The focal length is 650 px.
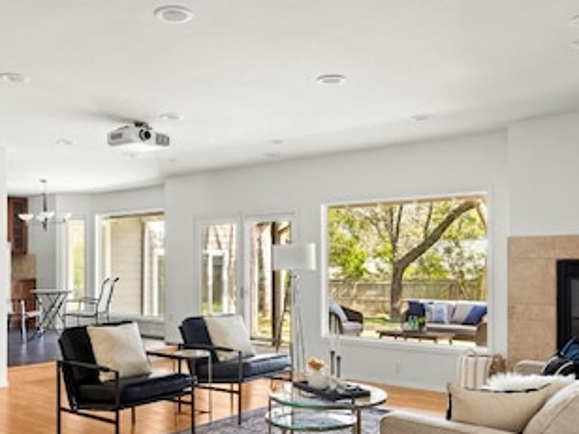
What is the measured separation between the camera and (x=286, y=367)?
5.79 metres

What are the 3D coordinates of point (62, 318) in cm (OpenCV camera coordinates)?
(-395, 177, 1091)

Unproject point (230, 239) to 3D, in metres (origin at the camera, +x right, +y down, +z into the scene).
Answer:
(-0.81, 0.31, 8.67)

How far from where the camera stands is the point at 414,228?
30.1ft

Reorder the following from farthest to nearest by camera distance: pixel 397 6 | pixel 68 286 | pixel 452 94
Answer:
pixel 68 286, pixel 452 94, pixel 397 6

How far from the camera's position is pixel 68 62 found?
3964 mm

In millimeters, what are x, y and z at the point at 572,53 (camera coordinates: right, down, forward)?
(1658, -956, 4107)

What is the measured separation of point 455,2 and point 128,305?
29.9 ft

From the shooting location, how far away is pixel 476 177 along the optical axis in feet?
21.5

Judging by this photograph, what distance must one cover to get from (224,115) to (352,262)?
410 cm

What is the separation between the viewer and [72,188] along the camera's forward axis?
35.0 ft

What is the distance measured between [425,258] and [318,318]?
7.19 feet

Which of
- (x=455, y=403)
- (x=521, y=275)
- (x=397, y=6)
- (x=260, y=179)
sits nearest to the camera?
(x=455, y=403)

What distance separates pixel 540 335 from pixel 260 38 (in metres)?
3.70

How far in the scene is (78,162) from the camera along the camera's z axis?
7844mm

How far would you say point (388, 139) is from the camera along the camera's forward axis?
6.72 meters

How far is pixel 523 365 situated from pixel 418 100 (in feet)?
6.86

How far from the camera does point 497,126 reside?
20.4ft

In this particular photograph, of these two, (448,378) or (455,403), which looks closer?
(455,403)

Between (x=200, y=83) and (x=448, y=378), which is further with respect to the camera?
(x=448, y=378)

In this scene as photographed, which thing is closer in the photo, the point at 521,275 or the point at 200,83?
the point at 200,83

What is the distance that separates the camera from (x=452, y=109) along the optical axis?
5.47 m

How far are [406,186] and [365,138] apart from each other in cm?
78
